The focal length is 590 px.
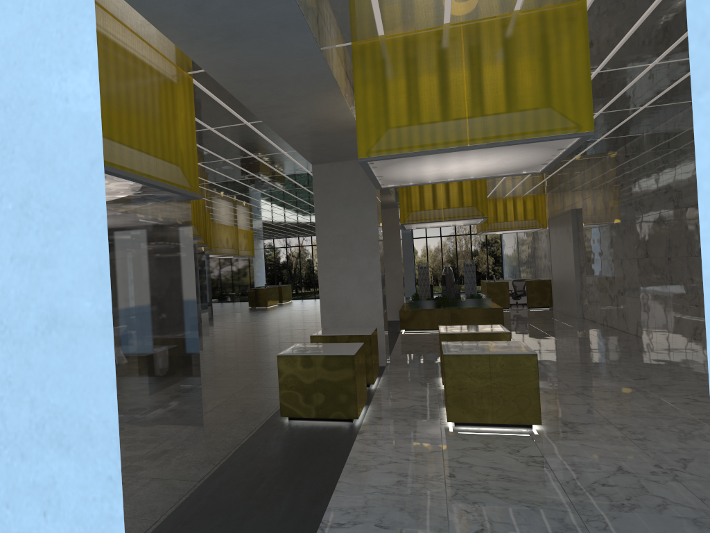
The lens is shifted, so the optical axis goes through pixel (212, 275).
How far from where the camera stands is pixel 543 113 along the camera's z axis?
8038 mm

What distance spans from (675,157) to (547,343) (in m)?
6.01

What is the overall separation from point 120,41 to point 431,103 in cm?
447

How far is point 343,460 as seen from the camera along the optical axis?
25.7 feet

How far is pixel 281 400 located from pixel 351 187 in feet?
24.4

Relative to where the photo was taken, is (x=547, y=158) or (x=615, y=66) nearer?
(x=547, y=158)

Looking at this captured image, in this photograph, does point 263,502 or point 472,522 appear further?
point 263,502

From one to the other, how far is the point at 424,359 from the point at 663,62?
8476 mm

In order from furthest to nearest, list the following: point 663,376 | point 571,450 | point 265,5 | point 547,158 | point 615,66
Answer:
1. point 663,376
2. point 615,66
3. point 547,158
4. point 571,450
5. point 265,5

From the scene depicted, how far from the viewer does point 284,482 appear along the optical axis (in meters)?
7.12

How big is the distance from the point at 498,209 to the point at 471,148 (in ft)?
83.9

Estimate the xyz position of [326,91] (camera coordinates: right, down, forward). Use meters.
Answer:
(1.85, -2.92, 9.43)

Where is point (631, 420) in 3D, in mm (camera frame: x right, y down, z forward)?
(6365, 2200, 8963)

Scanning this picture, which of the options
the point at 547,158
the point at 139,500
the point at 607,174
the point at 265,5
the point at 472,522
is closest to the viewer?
the point at 472,522

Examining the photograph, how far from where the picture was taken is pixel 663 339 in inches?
637

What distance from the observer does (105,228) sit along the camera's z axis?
872mm

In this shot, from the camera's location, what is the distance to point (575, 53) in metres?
7.91

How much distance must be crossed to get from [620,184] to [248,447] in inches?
675

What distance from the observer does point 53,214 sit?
0.90 meters

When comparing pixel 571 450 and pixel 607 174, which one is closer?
pixel 571 450

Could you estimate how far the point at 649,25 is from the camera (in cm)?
879

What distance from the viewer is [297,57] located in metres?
7.84

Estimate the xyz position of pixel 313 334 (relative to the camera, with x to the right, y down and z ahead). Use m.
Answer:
(2.24, 1.28, 12.96)
